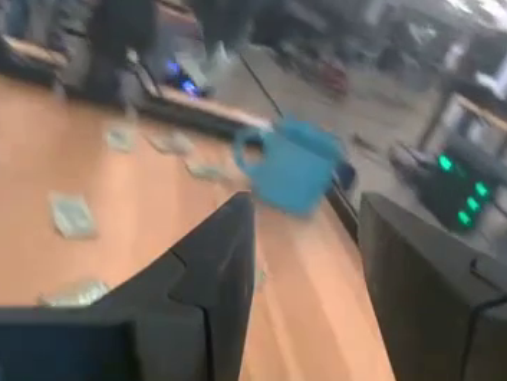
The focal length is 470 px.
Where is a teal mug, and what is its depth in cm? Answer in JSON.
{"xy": [289, 176], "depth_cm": 59.9}
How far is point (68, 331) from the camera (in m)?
0.035
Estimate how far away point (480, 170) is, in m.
3.369
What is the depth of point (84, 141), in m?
0.574
